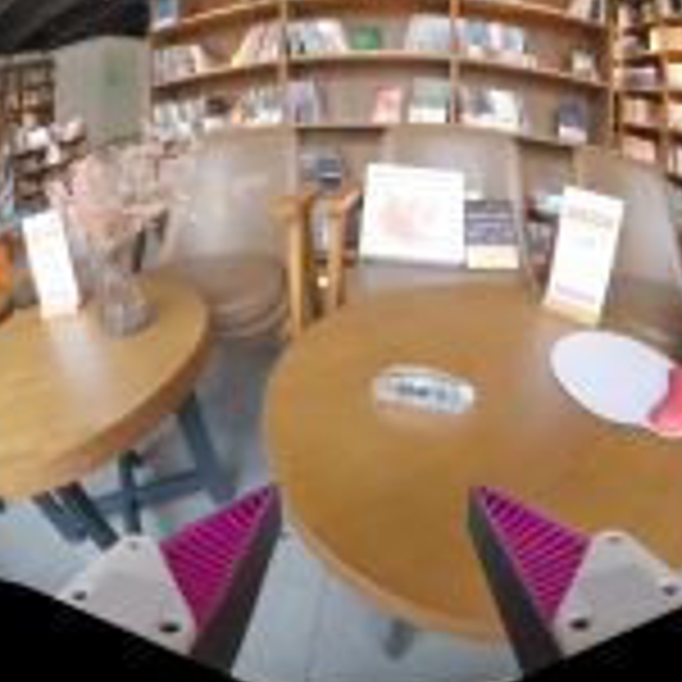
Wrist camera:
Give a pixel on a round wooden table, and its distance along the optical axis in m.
column 370, row 470, 0.358m
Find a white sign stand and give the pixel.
column 584, row 252
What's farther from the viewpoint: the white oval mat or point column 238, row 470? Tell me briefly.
My answer is point column 238, row 470.
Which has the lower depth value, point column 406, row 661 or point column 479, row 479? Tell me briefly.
It looks like point column 479, row 479 is nearer.
